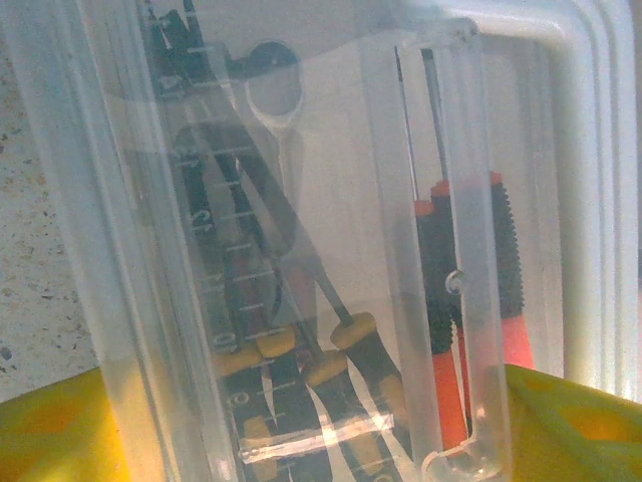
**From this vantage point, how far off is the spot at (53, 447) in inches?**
Estimated at 2.3 inches.

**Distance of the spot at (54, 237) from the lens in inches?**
Around 6.3 inches.

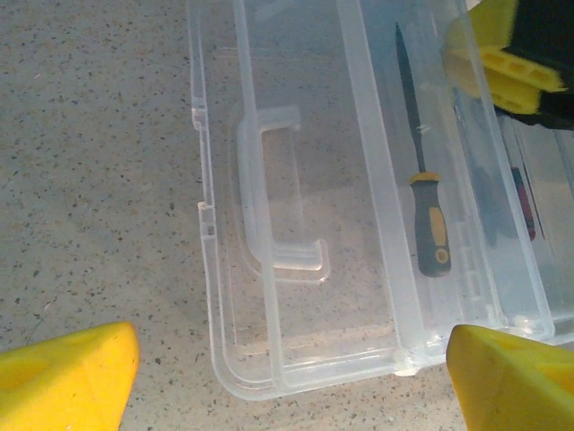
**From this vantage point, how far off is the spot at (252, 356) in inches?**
Estimated at 9.5 inches.

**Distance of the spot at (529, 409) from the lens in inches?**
Around 2.5 inches.

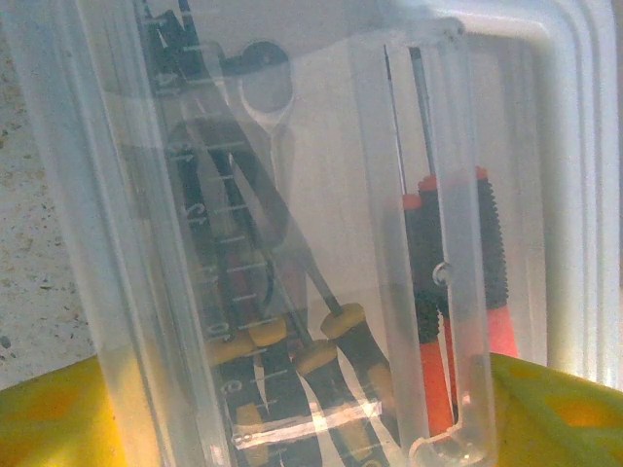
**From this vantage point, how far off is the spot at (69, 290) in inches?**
Estimated at 6.5 inches.

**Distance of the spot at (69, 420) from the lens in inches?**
Around 2.4 inches.

